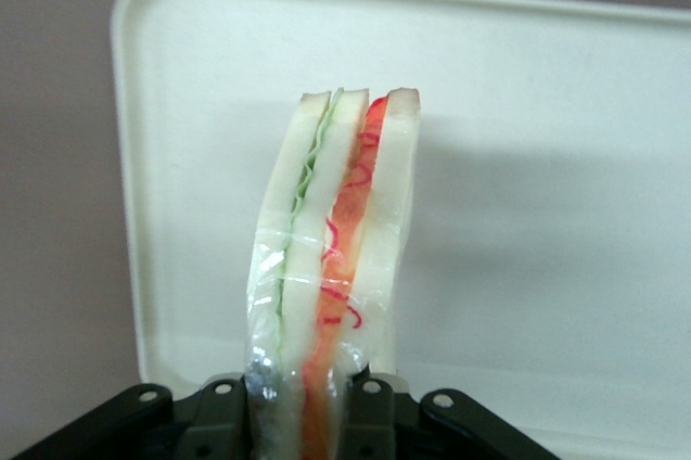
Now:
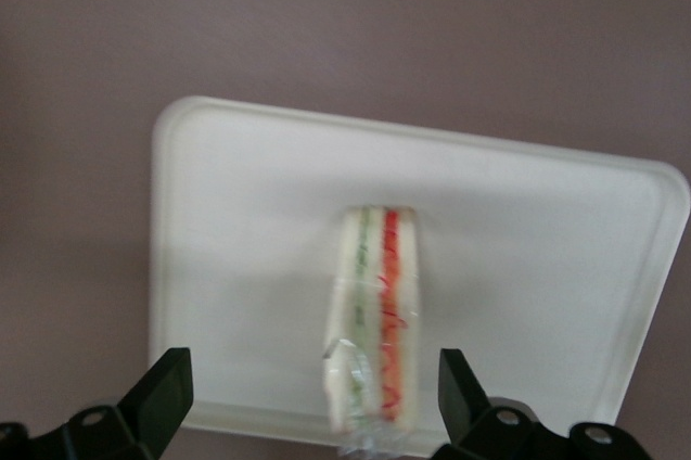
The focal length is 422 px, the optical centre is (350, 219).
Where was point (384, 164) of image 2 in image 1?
[433, 56]
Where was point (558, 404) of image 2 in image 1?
[668, 390]
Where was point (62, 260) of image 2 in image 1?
[16, 207]
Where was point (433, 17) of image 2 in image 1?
out of view
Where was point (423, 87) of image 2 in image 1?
out of view
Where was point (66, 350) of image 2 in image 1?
[36, 320]
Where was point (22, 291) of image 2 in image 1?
out of view
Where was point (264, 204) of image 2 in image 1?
[265, 122]
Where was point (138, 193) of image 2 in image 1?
[100, 114]
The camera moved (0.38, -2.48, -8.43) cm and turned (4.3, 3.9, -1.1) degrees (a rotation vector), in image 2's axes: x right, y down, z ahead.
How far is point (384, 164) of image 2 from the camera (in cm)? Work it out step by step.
Same point in image 1: (433, 56)
Lens distortion: small
Without the rotation = (433, 56) rotated by (-4.3, -3.9, 1.1) degrees = (404, 94)
Parallax in y = 94 - 164 = -70 px
Pixels from centre = 94 - 219 = -125 px
Depth = (focal length * move down - pixels from centre * move ahead) / parallax = (422 * (-2.48) - (-125) * (-8.43)) / (-70) = (-1046.56 - 1053.75) / (-70) = -2100.31 / (-70) = 30.0 cm
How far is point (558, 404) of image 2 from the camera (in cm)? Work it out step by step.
Same point in image 1: (668, 390)
Lens distortion: small
Without the rotation = (668, 390) rotated by (-4.3, -3.9, 1.1) degrees = (631, 425)
Parallax in x = 631 - 558 = 73 px
Pixels from centre = 631 - 350 = 281 px
Depth = (focal length * move right - pixels from centre * move ahead) / parallax = (422 * 0.38 - 281 * (-8.43)) / 73 = (160.36 - (-2368.83)) / 73 = 2529.19 / 73 = 34.6 cm
